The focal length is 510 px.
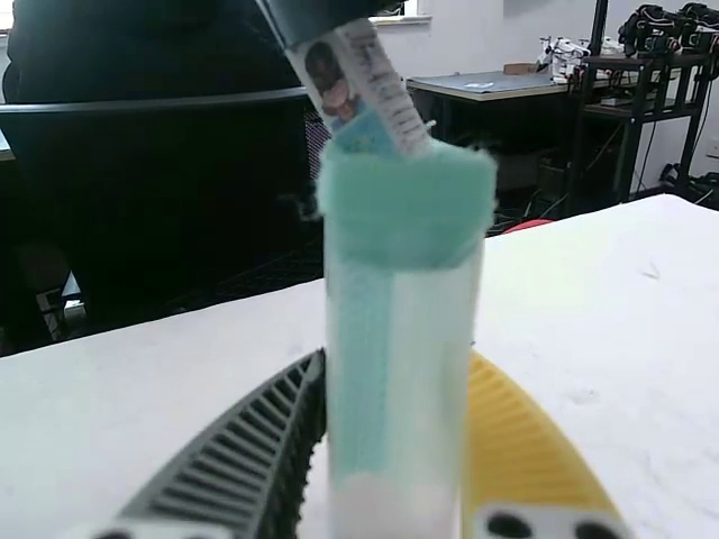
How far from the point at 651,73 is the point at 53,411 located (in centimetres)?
217.9

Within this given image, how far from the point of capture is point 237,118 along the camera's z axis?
0.579 meters

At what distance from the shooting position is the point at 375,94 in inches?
3.57

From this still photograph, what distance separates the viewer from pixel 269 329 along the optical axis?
1.589 ft

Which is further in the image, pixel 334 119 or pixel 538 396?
pixel 538 396

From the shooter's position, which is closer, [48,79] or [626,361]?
[626,361]

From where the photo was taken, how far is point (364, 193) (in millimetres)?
92

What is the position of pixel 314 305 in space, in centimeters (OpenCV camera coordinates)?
(-4.6, 3.7, 51.7)

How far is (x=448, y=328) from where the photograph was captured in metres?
0.105

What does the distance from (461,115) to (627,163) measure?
2.708 ft

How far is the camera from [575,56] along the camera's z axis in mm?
2210

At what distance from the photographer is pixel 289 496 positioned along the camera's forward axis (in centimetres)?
9.5

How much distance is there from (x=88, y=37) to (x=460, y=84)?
1.949 metres

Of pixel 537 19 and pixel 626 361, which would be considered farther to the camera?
pixel 537 19

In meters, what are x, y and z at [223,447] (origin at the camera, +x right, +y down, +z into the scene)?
(-0.026, 0.034, 0.098)

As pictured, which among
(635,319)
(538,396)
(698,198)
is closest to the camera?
(538,396)

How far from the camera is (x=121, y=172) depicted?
0.582 metres

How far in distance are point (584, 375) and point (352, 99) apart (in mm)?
364

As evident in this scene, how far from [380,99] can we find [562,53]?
2551mm

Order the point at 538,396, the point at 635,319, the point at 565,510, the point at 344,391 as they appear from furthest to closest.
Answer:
the point at 635,319 → the point at 538,396 → the point at 344,391 → the point at 565,510

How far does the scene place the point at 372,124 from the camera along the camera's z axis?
92 mm

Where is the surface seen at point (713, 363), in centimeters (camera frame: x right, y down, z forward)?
(27.5, 7.3, 39.4)

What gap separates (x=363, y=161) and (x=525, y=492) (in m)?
0.066
